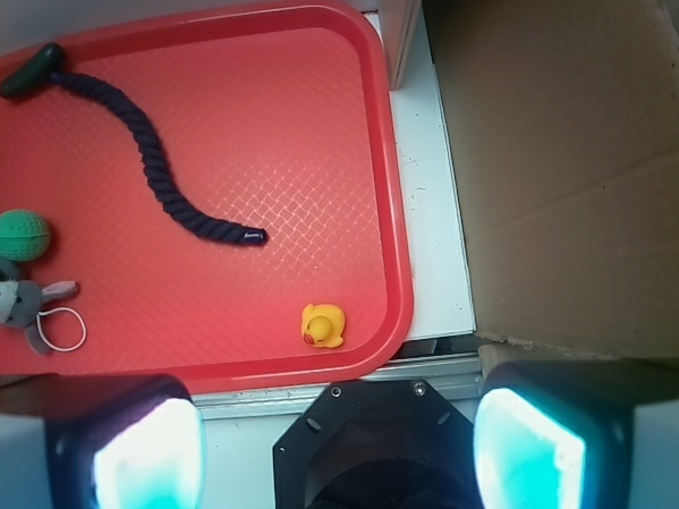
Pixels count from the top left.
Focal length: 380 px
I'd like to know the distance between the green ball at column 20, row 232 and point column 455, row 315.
0.340m
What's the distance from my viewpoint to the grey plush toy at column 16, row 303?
0.258m
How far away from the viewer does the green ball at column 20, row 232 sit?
0.261m
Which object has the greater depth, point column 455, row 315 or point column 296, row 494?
point column 455, row 315
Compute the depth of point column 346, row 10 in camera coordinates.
0.299m
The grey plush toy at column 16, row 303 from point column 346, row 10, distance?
0.345m
